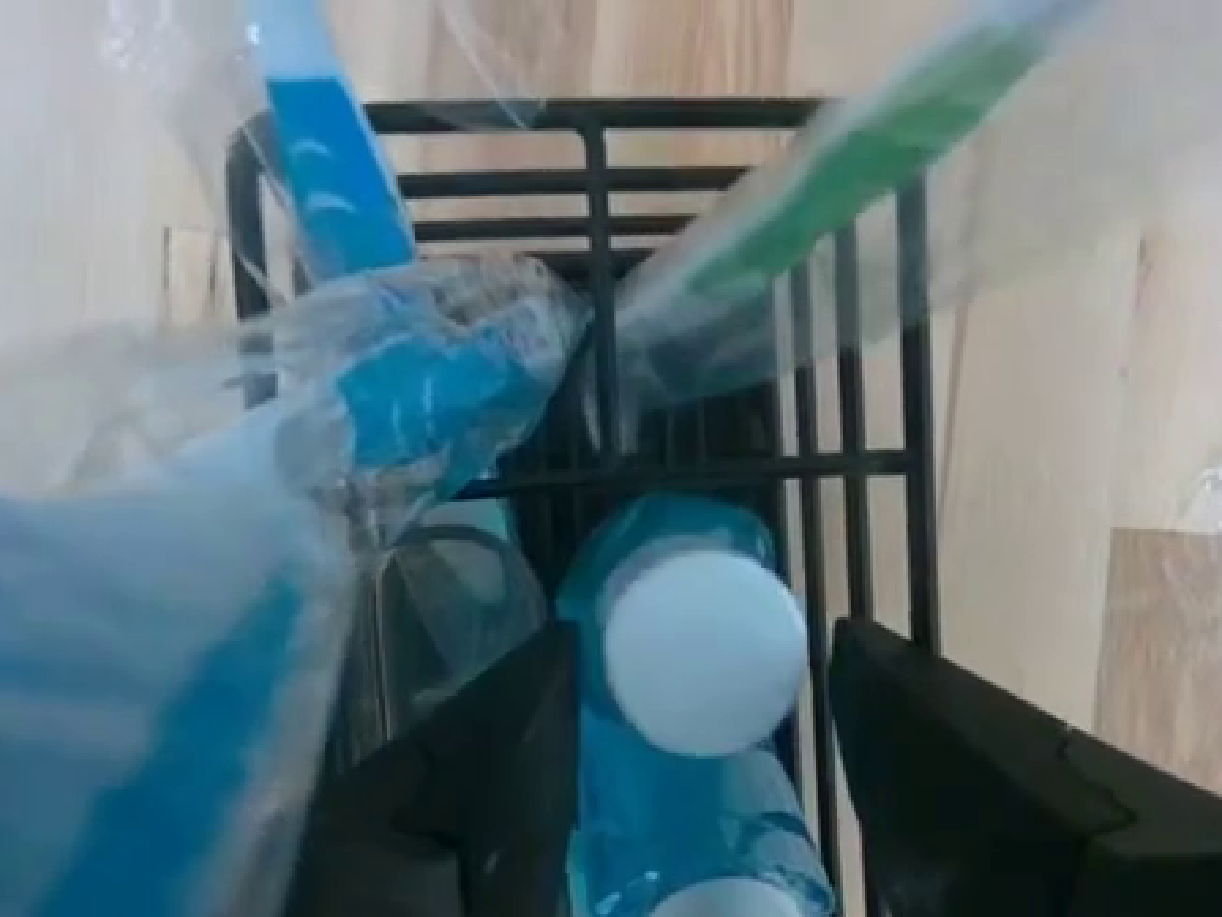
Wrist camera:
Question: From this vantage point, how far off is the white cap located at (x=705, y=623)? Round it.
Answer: Roughly 9 cm

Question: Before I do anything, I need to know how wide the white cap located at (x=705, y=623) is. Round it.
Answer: Roughly 2 cm

